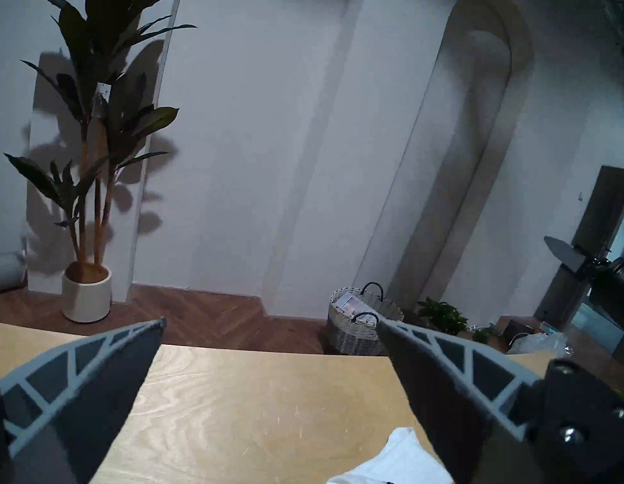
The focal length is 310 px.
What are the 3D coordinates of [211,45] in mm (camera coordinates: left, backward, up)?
(458, -1347, 926)

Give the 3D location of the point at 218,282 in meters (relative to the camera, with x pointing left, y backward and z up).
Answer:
(0.562, -1.851, -0.246)

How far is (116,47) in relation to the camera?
1.04 m

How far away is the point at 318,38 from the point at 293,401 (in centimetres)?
166.5

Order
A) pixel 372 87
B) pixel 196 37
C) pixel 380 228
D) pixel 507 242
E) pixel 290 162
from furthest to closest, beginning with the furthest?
pixel 507 242
pixel 380 228
pixel 290 162
pixel 372 87
pixel 196 37

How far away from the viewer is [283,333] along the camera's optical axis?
5.655ft

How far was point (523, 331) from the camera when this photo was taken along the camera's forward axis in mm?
2464

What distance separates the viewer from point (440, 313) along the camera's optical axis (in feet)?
6.95

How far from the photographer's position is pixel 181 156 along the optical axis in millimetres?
1498

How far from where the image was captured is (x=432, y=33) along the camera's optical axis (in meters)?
1.51

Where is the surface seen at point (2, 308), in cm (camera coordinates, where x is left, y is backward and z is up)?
(138.5, -110.7, -30.7)

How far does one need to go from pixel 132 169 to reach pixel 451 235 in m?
2.10

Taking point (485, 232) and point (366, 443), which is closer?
point (366, 443)

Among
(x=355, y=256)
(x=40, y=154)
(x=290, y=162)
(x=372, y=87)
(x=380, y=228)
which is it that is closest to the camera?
(x=40, y=154)

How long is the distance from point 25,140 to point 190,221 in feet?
2.92

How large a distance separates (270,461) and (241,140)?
4.973ft

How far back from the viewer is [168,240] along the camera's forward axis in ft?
5.39

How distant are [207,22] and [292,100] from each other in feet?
1.80

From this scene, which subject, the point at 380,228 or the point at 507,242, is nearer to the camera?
the point at 380,228

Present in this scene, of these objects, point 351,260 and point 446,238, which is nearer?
point 351,260

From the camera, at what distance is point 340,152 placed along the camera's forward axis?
1.60m

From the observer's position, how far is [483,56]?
187.3 cm

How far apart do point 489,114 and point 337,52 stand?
1.21 meters
